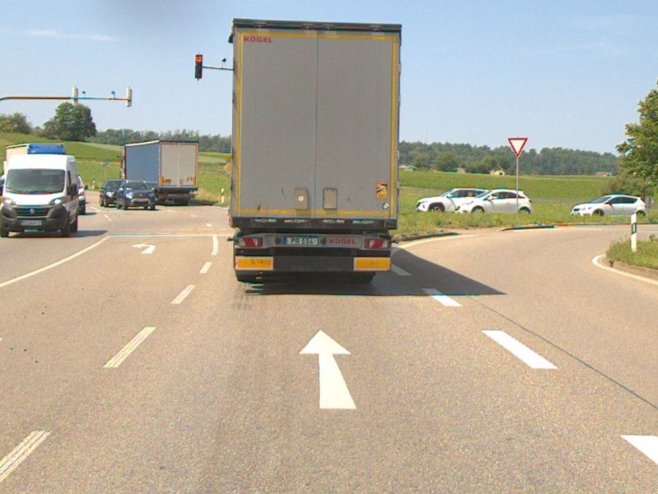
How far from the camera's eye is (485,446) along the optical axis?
7432 mm

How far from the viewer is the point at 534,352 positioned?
1182 centimetres

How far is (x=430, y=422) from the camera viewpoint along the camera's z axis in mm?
8207

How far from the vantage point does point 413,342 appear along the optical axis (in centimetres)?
1258

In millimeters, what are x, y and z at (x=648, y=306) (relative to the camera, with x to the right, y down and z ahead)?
(4570, 811, 16988)

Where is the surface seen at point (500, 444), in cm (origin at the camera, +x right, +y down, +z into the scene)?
(107, 118, 751)

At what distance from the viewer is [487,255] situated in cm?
3061

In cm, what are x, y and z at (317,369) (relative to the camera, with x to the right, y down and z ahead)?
(-9, 102, 1055)

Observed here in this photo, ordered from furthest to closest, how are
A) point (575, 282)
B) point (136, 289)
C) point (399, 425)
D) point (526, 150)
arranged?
point (526, 150) → point (575, 282) → point (136, 289) → point (399, 425)

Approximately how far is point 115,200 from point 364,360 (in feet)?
211

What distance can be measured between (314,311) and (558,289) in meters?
5.75

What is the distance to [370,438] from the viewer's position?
759cm

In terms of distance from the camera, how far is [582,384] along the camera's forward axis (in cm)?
979

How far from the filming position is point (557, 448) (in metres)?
7.47

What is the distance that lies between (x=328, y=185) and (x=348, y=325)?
12.9ft

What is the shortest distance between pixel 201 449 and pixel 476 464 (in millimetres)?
1653

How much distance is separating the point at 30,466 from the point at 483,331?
25.3 ft

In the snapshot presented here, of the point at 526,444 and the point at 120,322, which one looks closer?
the point at 526,444

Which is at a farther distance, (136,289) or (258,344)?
(136,289)

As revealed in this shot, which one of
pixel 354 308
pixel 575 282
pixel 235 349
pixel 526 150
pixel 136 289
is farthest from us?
pixel 526 150

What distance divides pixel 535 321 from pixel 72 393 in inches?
296

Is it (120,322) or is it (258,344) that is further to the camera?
(120,322)

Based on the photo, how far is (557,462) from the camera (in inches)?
277
